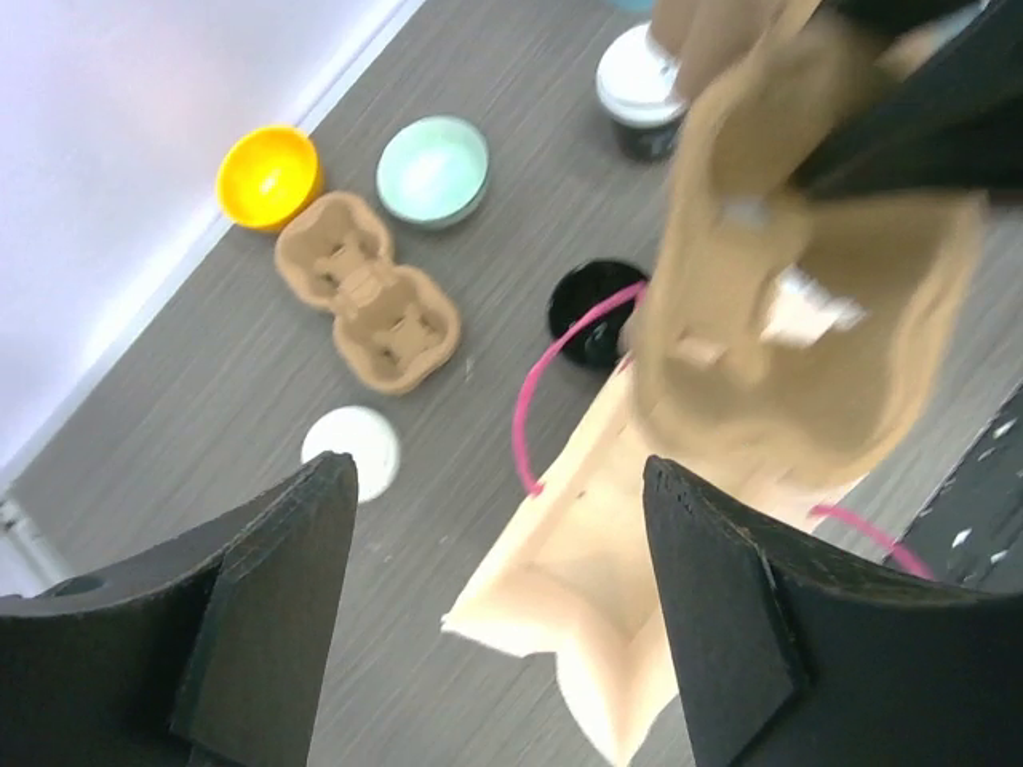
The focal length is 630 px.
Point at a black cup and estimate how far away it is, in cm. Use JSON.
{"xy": [595, 280], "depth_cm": 49.4}
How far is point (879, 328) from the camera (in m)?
0.18
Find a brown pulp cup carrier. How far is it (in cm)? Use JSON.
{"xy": [395, 323], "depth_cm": 60.6}
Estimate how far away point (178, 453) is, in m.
0.65
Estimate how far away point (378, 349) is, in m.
0.59
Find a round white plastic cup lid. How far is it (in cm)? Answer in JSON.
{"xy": [360, 432], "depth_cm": 57.8}
